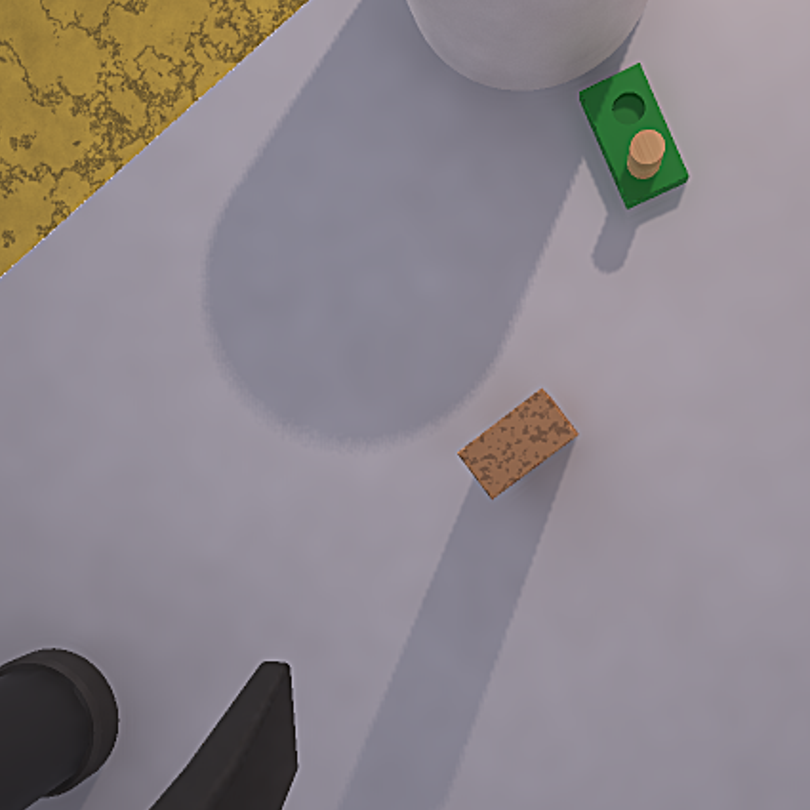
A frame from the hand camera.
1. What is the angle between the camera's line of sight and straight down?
around 14 degrees
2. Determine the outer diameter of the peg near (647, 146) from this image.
around 1.8cm
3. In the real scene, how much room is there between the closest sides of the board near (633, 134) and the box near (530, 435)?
around 11.6cm
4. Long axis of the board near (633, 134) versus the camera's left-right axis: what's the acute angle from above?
around 67 degrees
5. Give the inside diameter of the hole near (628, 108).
around 1.8cm
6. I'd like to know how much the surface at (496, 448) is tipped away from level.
around 0 degrees
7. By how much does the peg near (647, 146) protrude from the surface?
around 2.3cm
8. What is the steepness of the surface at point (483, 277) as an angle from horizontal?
around 0 degrees
